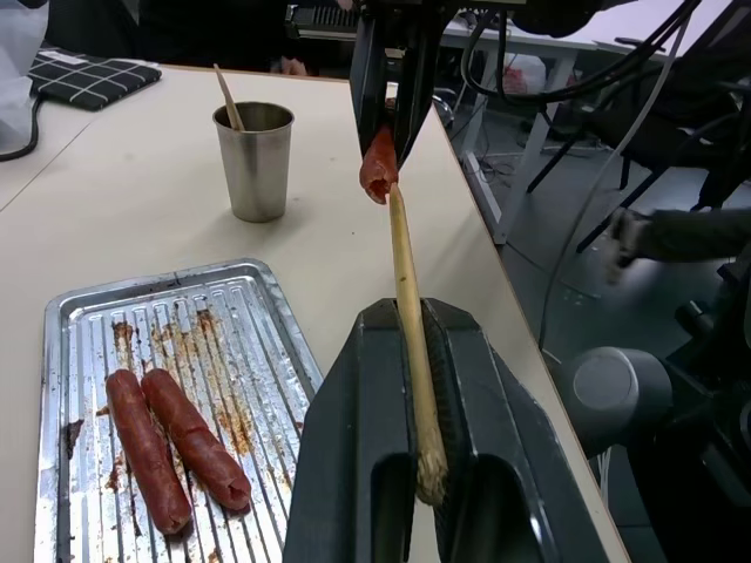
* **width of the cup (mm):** 51
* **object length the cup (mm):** 100
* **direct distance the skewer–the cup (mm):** 300
